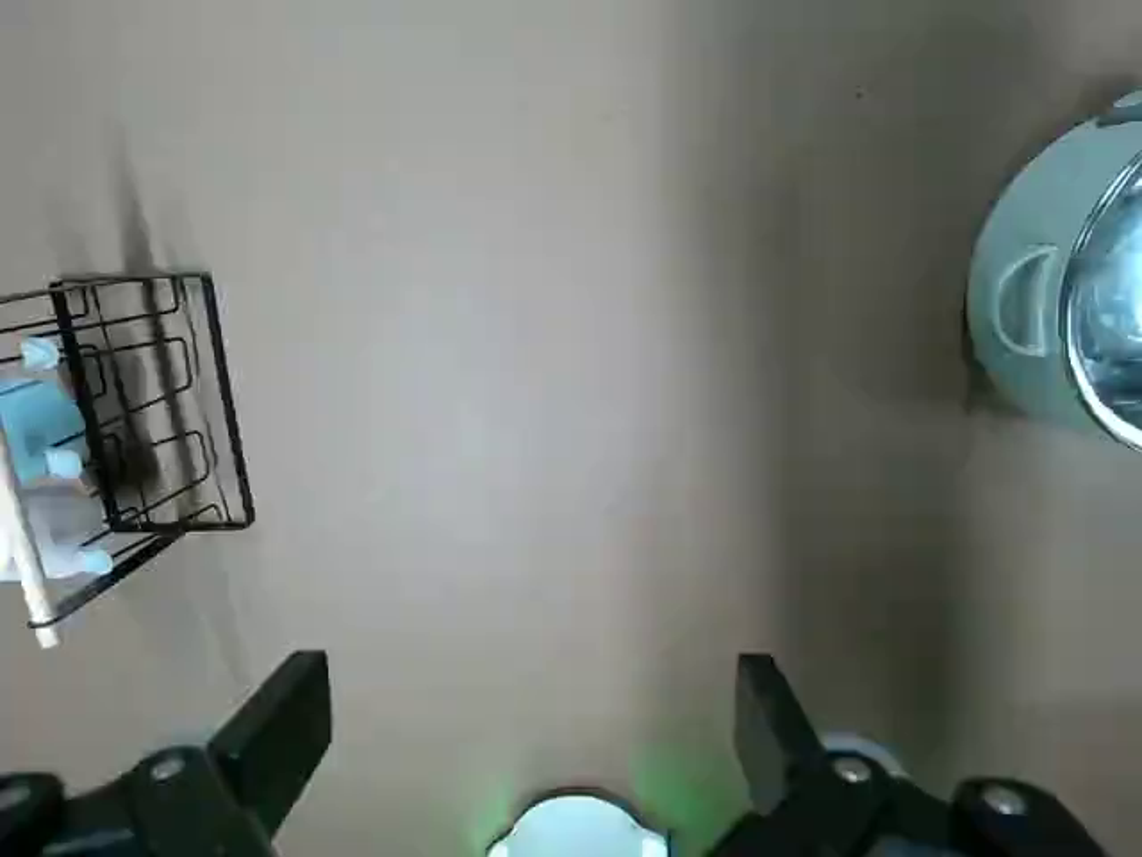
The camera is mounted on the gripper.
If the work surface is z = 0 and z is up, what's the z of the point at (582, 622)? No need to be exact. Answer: It's 0 cm up.
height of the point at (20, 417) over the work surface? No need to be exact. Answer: Its height is 11 cm.
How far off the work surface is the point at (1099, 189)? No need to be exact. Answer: It's 12 cm up.
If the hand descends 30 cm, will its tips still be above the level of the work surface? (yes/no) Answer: Yes
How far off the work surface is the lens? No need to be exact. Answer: The camera is at 59 cm.
